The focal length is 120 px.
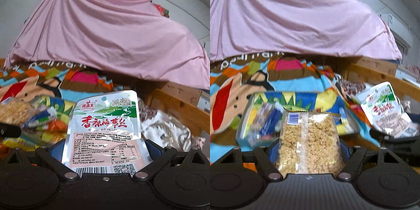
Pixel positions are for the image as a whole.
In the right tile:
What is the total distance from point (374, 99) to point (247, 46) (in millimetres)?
715

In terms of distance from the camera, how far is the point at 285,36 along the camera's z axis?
2.066 ft

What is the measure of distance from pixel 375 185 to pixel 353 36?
82.8 centimetres

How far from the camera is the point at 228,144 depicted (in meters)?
0.248

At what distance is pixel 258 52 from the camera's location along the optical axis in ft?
1.957

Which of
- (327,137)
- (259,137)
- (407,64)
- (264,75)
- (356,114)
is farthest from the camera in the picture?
(407,64)

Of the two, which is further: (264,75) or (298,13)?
(298,13)

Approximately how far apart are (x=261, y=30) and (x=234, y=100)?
1.668 feet

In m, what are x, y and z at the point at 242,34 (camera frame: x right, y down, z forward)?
(-0.462, -0.473, 0.579)

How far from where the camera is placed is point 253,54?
0.581 meters

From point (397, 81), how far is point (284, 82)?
0.547 m

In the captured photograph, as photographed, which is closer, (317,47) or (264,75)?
(264,75)

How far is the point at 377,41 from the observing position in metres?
0.672

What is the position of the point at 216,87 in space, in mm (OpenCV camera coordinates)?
(-392, -77, 355)

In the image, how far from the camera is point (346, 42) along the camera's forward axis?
0.681m

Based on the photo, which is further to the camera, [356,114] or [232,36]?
[232,36]

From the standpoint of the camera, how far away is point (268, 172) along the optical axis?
0.193ft

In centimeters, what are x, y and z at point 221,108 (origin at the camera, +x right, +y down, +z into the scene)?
(-33.0, 0.8, 32.5)

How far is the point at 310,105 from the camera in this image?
48.5 centimetres

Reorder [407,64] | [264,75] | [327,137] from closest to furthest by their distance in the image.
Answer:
[327,137]
[264,75]
[407,64]

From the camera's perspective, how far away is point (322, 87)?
597 millimetres

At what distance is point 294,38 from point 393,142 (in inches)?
28.27

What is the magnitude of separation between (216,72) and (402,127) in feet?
2.466
